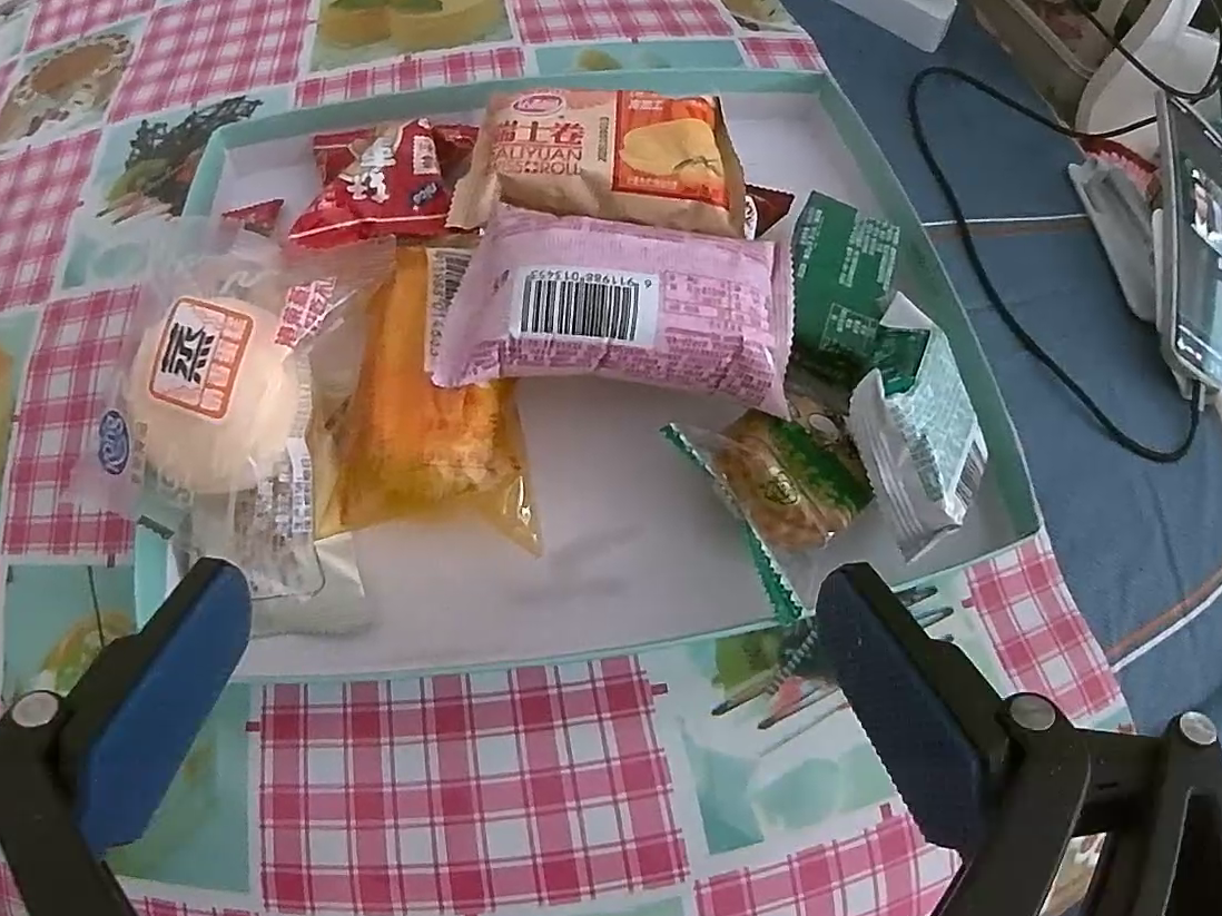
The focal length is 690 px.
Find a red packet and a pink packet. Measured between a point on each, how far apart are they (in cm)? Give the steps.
Red packet: at (388, 189), depth ≈ 24.3 cm
Pink packet: at (555, 295), depth ≈ 18.7 cm
Gap in the image plane ≈ 7.4 cm
Depth gap = 24.3 - 18.7 = 5.6 cm
Distance = √(gap in the image plane² + depth gap²) = √(7.4² + 5.6²) = 9.3 cm
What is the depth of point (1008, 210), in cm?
28.8
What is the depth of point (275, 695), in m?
0.190
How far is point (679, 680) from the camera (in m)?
0.192
